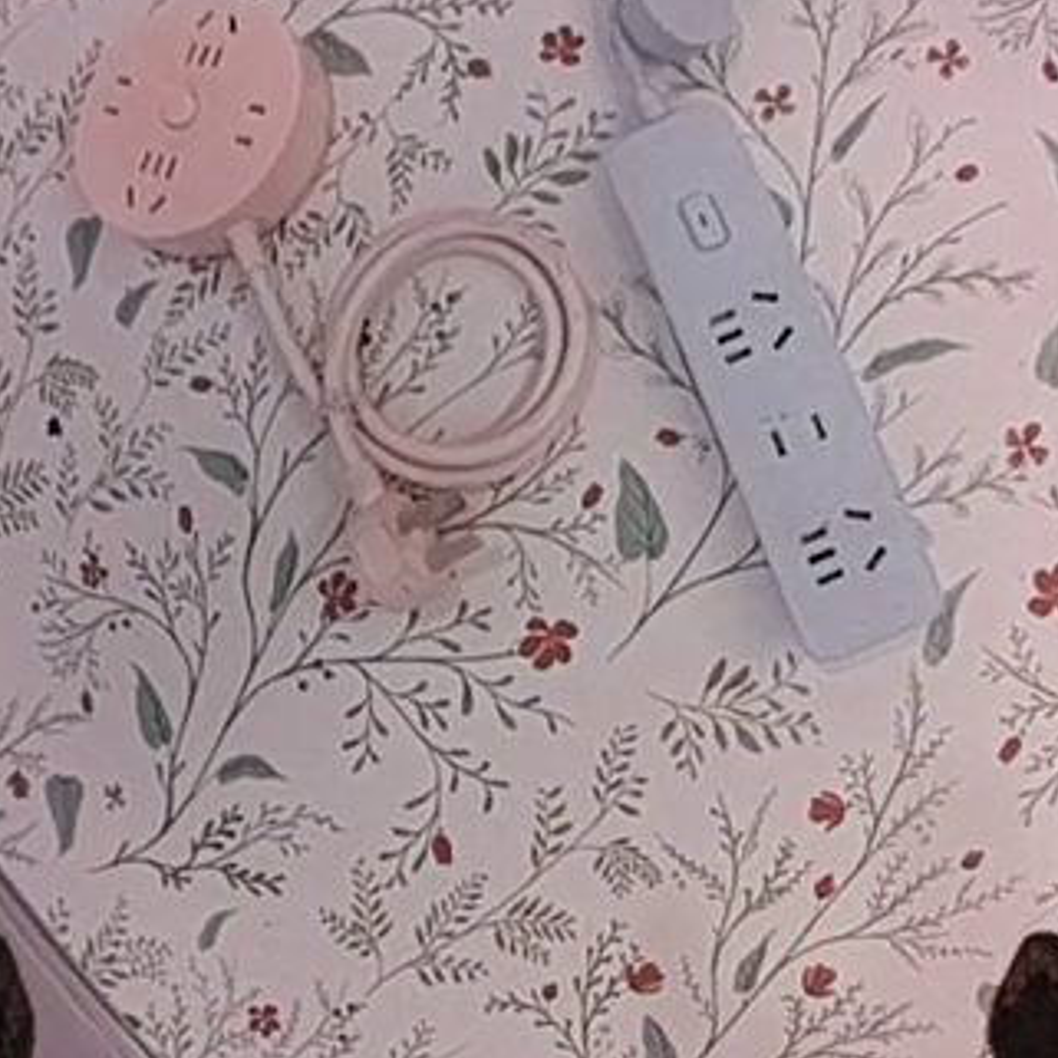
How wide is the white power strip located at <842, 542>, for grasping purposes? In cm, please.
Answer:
About 4.2 cm, judging by the image.
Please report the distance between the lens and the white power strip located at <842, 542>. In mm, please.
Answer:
Maybe 311 mm.
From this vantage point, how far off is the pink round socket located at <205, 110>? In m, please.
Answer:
0.390 m or so.
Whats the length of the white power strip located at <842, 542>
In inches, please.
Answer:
I make the white power strip located at <842, 542> about 6.9 in.
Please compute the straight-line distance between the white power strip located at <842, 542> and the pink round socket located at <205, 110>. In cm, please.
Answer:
Roughly 26.7 cm in a straight line.
